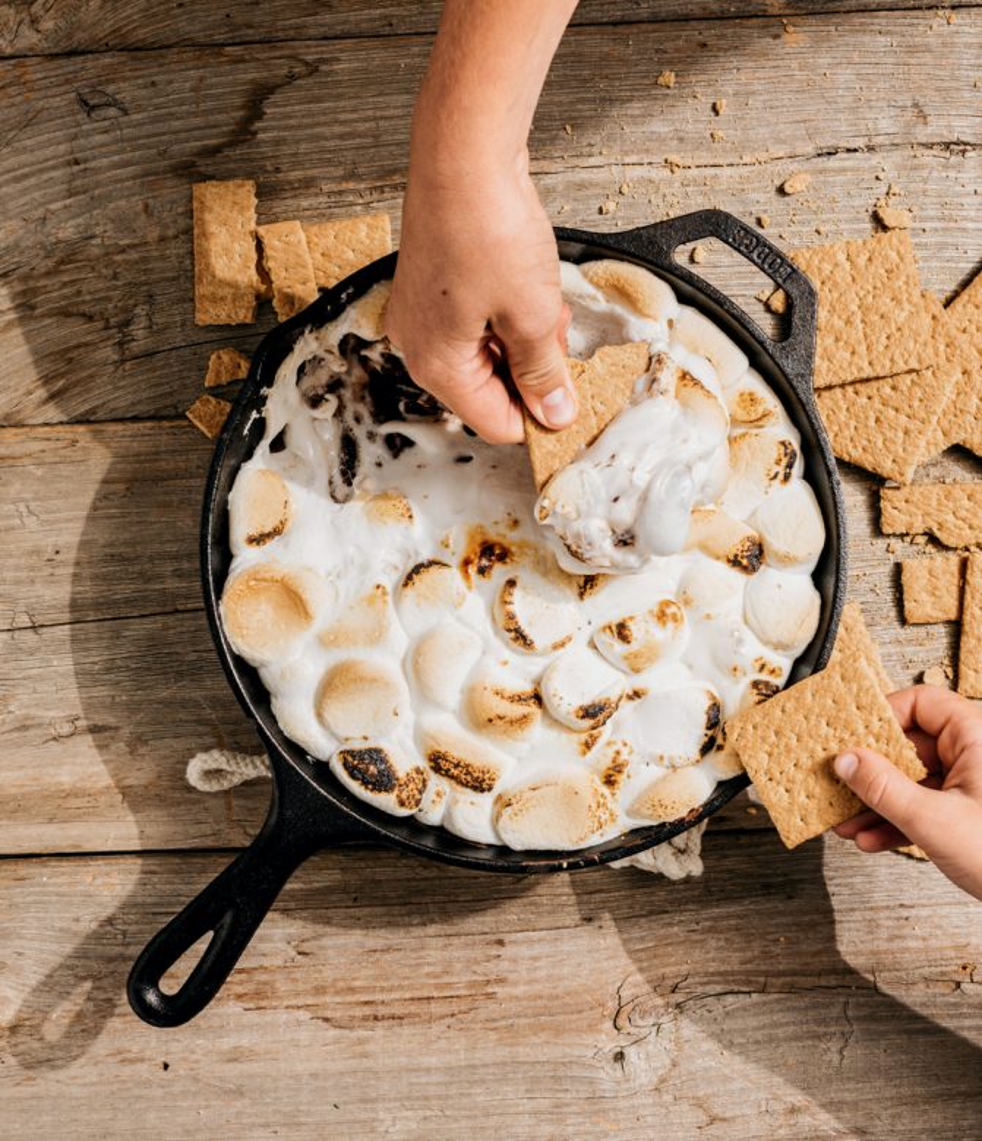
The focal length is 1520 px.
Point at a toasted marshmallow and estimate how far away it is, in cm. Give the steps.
Pixel: (555, 812)
Edge pixels: (495, 822), (612, 803)
Apparent span = √((612 − 495)² + (822 − 803)²) = 119 px
Real span ≈ 4.8 cm
Distance from the camera = focal length × real span / apparent span = 1520 × 4.8 / 119 = 61.3 cm
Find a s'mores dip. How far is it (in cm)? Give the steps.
Pixel: (524, 572)
Edge pixels: (226, 620), (823, 528)
Apparent span = √((823 − 226)² + (620 − 528)²) = 604 px
Real span ≈ 24.8 cm
Distance from the camera = focal length × real span / apparent span = 1520 × 24.8 / 604 = 62.4 cm
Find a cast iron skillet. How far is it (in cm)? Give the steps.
Pixel: (315, 784)
Edge pixels: (133, 1007), (777, 252)
Apparent span = √((777 − 133)² + (1007 − 252)²) = 992 px
Real span ≈ 40.9 cm
Distance from the camera = focal length × real span / apparent span = 1520 × 40.9 / 992 = 62.7 cm
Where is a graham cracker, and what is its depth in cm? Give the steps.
Pixel: (817, 739)
Edge pixels: (770, 812), (872, 666)
Apparent span = √((872 − 770)² + (812 − 666)²) = 178 px
Real span ≈ 7.4 cm
Distance from the camera = focal length × real span / apparent span = 1520 × 7.4 / 178 = 63.2 cm
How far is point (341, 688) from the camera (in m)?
0.621
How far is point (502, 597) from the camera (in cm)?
61.6
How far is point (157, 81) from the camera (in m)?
0.709
